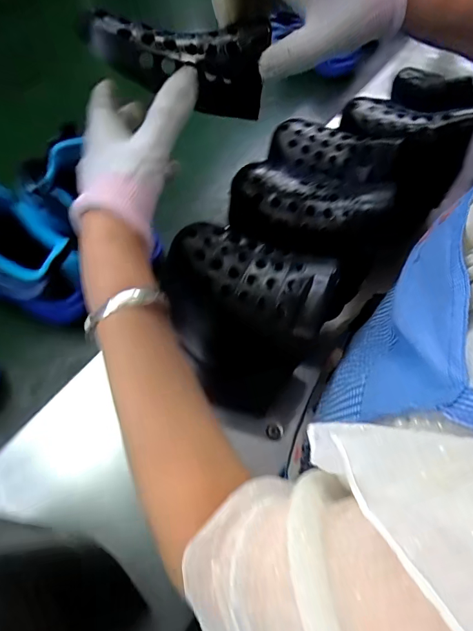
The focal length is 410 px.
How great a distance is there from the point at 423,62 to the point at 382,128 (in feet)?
1.186

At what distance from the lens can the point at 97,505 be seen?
0.431 m

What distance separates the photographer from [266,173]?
0.377 metres

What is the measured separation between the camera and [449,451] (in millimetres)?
130

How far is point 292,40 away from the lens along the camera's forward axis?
0.285m

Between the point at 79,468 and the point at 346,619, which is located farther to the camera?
the point at 79,468

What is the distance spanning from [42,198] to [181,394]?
42.1 cm

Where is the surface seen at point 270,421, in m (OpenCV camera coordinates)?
(0.037, 0.114, 0.439)

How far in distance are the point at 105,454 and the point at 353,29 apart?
0.450m

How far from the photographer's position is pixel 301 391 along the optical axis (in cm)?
43.5

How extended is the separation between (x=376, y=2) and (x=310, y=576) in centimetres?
34.6

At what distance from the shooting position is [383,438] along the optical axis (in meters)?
0.142

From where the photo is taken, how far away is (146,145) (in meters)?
0.270

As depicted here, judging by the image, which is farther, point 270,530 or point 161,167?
point 161,167

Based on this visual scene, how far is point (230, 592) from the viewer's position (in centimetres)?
18.9

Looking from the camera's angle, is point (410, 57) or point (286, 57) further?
point (410, 57)

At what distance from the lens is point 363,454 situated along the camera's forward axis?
0.141 meters

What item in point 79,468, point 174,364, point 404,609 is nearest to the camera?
point 404,609

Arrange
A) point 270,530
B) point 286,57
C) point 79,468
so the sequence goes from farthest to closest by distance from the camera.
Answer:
point 79,468 > point 286,57 > point 270,530

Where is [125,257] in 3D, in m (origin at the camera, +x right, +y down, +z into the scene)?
(-0.070, -0.037, 0.261)

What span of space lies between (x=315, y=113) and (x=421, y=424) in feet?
2.078

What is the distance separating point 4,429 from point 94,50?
385 millimetres

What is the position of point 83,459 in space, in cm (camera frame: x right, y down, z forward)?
(-16.4, 15.4, 44.1)
